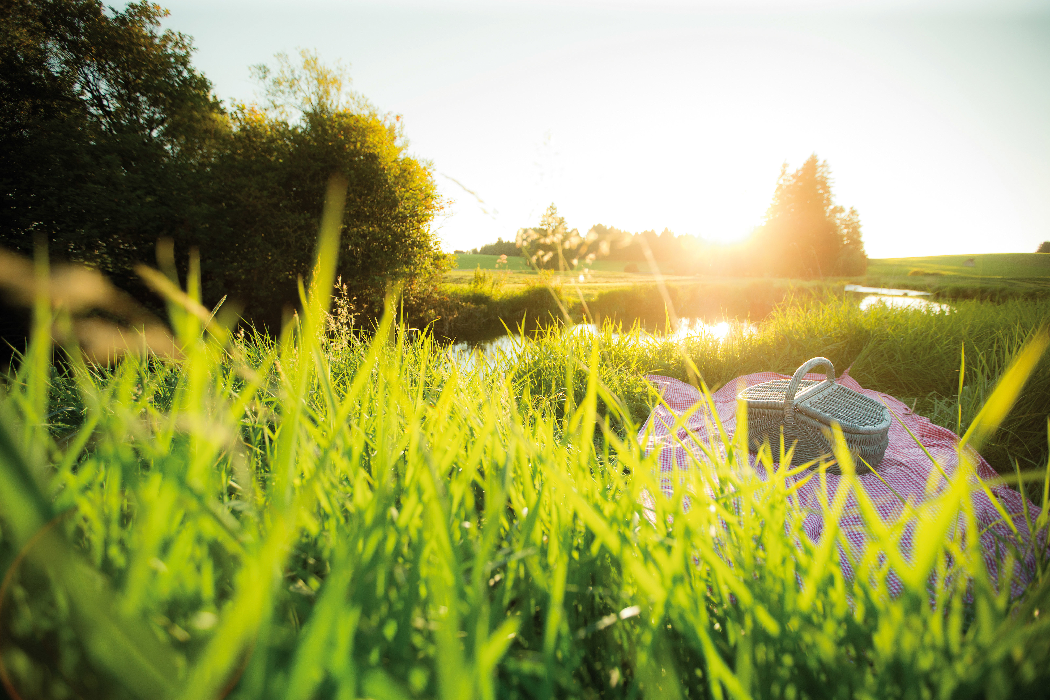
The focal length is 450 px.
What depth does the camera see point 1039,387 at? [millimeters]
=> Around 1483 millimeters.
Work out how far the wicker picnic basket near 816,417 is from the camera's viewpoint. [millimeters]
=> Maybe 1182 millimeters.
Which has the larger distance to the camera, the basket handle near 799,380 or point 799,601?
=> The basket handle near 799,380 is more distant.
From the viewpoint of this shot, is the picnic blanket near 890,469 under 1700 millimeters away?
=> yes
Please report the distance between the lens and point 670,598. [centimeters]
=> Somewhere near 50.6 centimeters.
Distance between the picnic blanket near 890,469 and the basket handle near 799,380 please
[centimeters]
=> Estimated: 39.3 centimeters.
